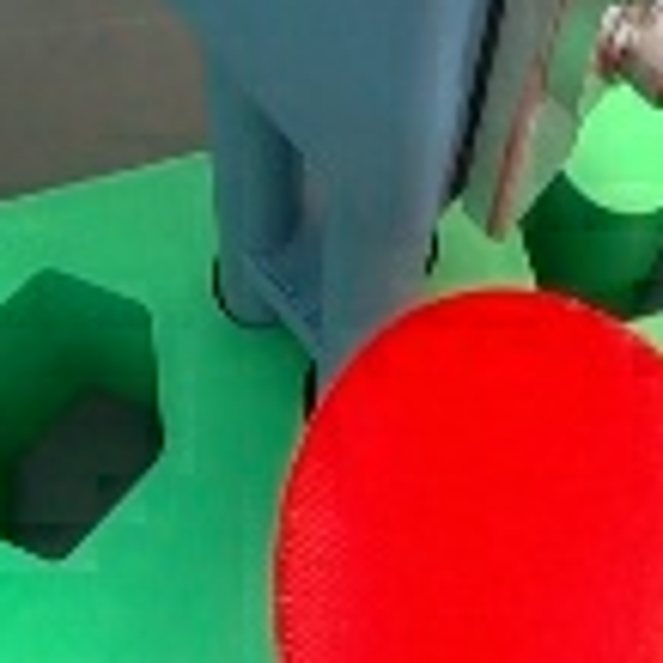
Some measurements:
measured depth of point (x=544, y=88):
0.119m
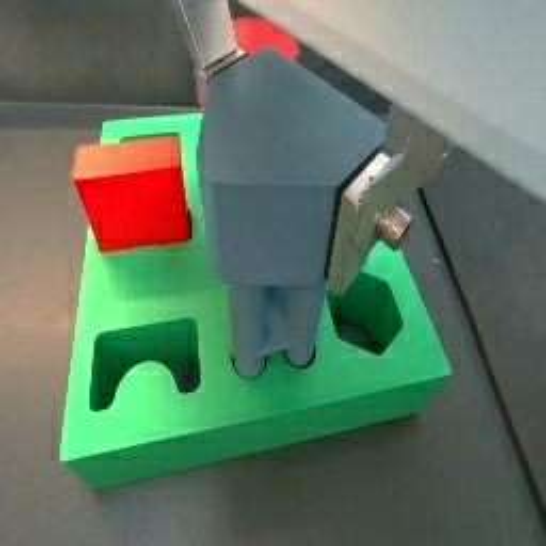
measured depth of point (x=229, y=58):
0.152m
